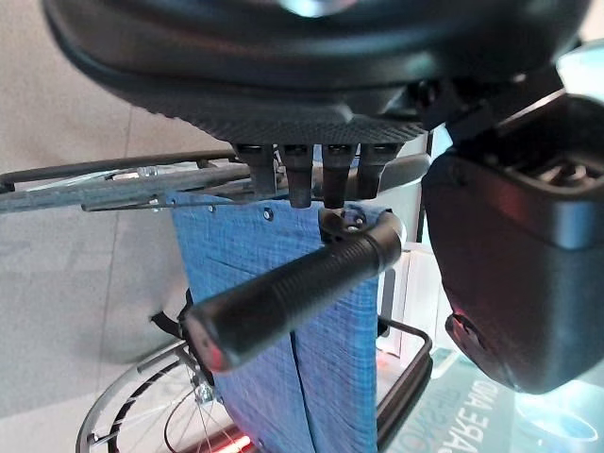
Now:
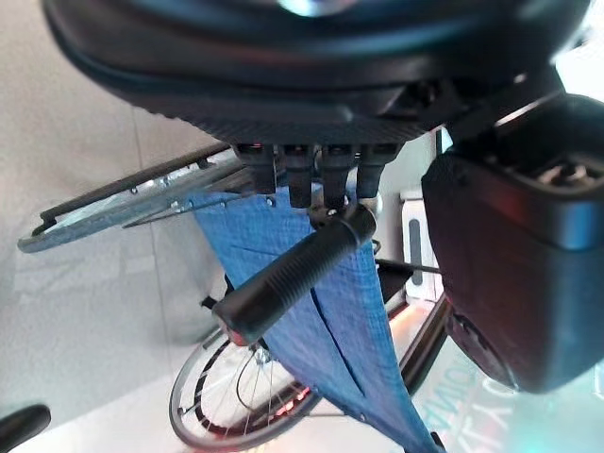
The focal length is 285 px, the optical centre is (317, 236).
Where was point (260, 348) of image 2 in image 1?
[203, 383]
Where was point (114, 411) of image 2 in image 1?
[18, 426]
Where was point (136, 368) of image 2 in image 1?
[55, 380]
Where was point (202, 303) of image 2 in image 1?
[151, 318]
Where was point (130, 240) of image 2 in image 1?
[89, 233]
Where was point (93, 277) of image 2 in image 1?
[35, 265]
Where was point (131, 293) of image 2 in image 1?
[73, 292]
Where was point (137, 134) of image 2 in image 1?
[129, 125]
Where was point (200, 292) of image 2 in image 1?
[153, 304]
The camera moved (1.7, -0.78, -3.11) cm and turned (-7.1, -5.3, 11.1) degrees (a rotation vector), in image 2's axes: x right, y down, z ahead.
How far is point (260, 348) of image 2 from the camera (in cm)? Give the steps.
Same point in image 1: (203, 383)
Lens distortion: small
With the camera's turn undone = (203, 383) rotated by (7.1, 5.3, -11.1) degrees = (262, 353)
Disparity in y = 353 − 348 = 5 px, too small to triangulate
Depth by eye ≈ 79.2 cm
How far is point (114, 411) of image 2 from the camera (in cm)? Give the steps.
Same point in image 1: (18, 426)
Lens distortion: too large to triangulate
Depth by eye ≈ 75.6 cm
